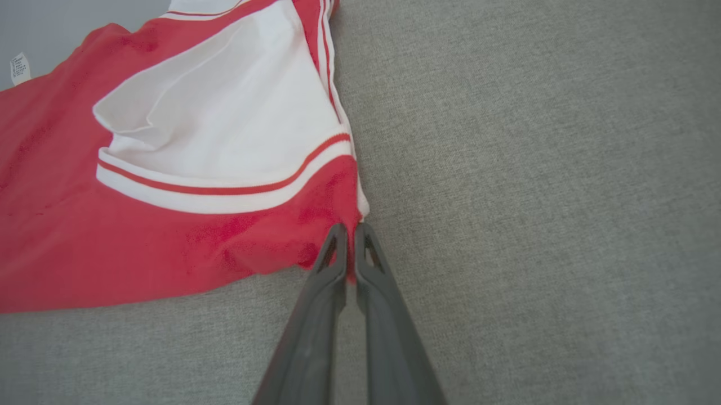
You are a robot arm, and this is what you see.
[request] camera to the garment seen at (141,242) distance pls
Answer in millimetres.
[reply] Approx. 140 millimetres.
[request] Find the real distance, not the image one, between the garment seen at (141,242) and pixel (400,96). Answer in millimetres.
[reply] Approx. 158 millimetres.
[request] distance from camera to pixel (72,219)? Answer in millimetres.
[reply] Approx. 149 millimetres.
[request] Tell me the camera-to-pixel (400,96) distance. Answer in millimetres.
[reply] Approx. 153 millimetres.
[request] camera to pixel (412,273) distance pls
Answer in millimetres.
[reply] Approx. 121 millimetres.
